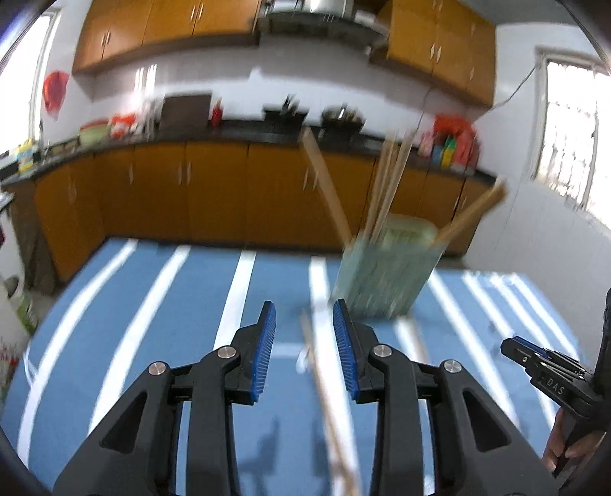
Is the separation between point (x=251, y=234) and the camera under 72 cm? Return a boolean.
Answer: false
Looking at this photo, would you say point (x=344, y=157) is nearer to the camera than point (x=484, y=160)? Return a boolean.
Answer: true
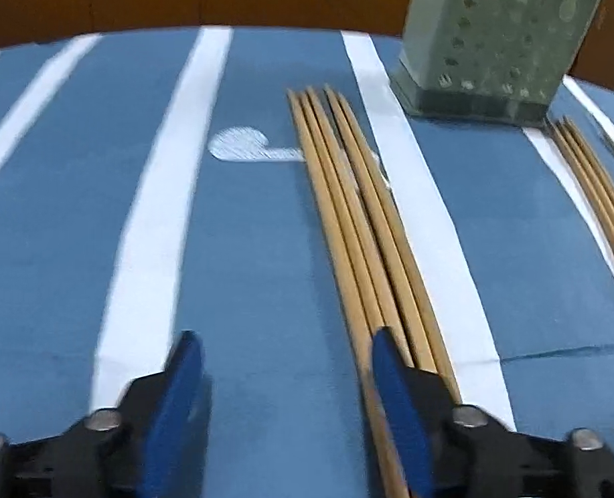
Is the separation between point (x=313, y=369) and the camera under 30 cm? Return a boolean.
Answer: true
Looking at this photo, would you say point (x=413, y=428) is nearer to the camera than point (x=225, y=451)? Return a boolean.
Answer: true
